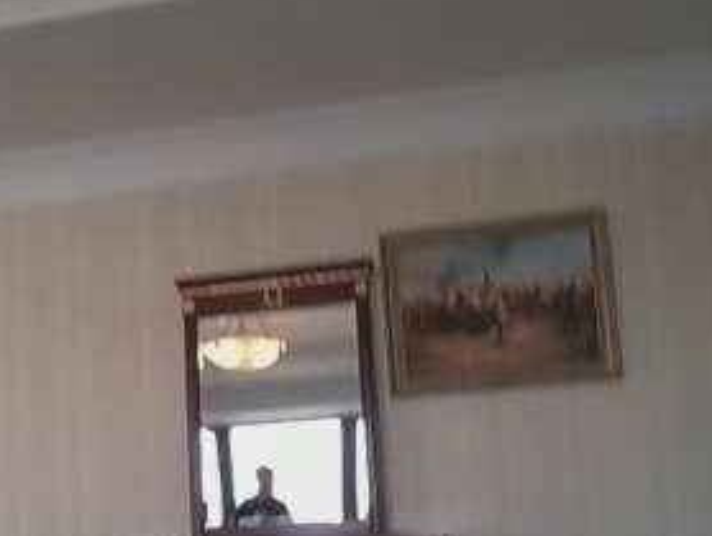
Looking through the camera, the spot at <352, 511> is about 11.5 ft away.
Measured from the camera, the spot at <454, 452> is 11.6 ft away.
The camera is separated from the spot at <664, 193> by 12.0 ft.
